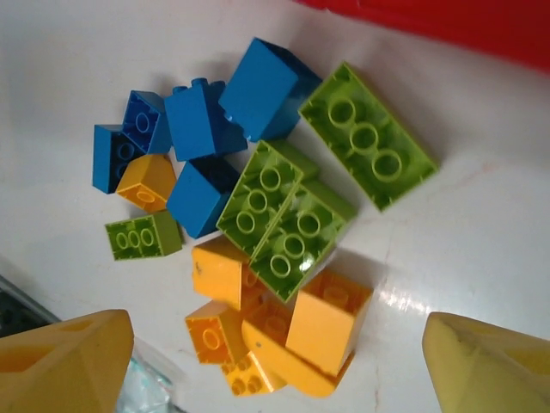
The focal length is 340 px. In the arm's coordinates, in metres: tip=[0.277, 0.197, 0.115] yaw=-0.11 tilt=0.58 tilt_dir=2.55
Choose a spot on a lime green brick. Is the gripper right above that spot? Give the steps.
Lime green brick: pixel (357, 128)
Where the gripper would land: (374, 235)
Gap right in the picture ~ -0.006 m
Gap up in the picture ~ 0.056 m
Picture right, in the arm's axes = (cos(yaw), sin(yaw)) = (cos(-0.11), sin(-0.11)) = (0.994, -0.110)
Picture up, in the arm's axes = (-sin(yaw), cos(yaw)) = (0.110, 0.994)
Move = gap right * picture right + gap up * picture up = -0.006 * (0.994, -0.110) + 0.056 * (0.110, 0.994) = (0.000, 0.056) m
New position = tip + move = (0.277, 0.197) + (0.000, 0.056) = (0.277, 0.253) m
Distance to move = sqrt(0.000**2 + 0.056**2) = 0.056 m
Lined up (within 0.02 m)? 0.056 >= 0.02, so no
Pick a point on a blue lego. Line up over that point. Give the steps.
Blue lego: pixel (201, 132)
Where the gripper would land: (374, 235)
Gap right in the picture ~ -0.092 m
Gap up in the picture ~ 0.053 m
Picture right, in the arm's axes = (cos(yaw), sin(yaw)) = (cos(-0.11), sin(-0.11)) = (0.994, -0.110)
Picture up, in the arm's axes = (-sin(yaw), cos(yaw)) = (0.110, 0.994)
Move = gap right * picture right + gap up * picture up = -0.092 * (0.994, -0.110) + 0.053 * (0.110, 0.994) = (-0.086, 0.063) m
New position = tip + move = (0.277, 0.197) + (-0.086, 0.063) = (0.191, 0.260) m
Distance to move = sqrt((-0.086)**2 + 0.063**2) = 0.107 m
Already lined up (within 0.02 m)? 0.107 >= 0.02, so no
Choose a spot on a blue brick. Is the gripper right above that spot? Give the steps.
Blue brick: pixel (207, 181)
Where the gripper would land: (374, 235)
Gap right in the picture ~ -0.090 m
Gap up in the picture ~ 0.026 m
Picture right, in the arm's axes = (cos(yaw), sin(yaw)) = (cos(-0.11), sin(-0.11)) = (0.994, -0.110)
Picture up, in the arm's axes = (-sin(yaw), cos(yaw)) = (0.110, 0.994)
Move = gap right * picture right + gap up * picture up = -0.090 * (0.994, -0.110) + 0.026 * (0.110, 0.994) = (-0.087, 0.036) m
New position = tip + move = (0.277, 0.197) + (-0.087, 0.036) = (0.190, 0.233) m
Distance to move = sqrt((-0.087)**2 + 0.036**2) = 0.094 m
Lined up (within 0.02 m)? 0.094 >= 0.02, so no
